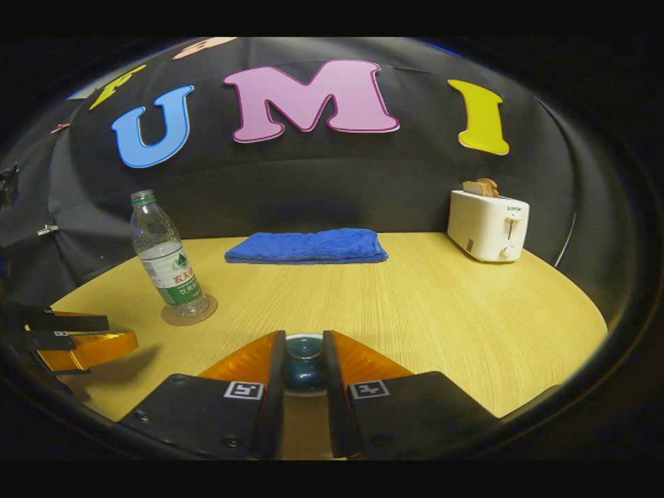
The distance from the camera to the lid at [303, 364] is 11 centimeters.
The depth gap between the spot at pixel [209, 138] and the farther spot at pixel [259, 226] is 17 centimeters.
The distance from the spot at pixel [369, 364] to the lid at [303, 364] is 4 centimeters.
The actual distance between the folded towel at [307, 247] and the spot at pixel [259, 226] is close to 19 centimeters.
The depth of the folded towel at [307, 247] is 43 centimeters.
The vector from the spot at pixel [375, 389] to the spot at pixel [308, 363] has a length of 6 centimeters.
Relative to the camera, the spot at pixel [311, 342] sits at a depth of 13 centimeters.
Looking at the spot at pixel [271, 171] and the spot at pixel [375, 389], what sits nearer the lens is the spot at pixel [375, 389].
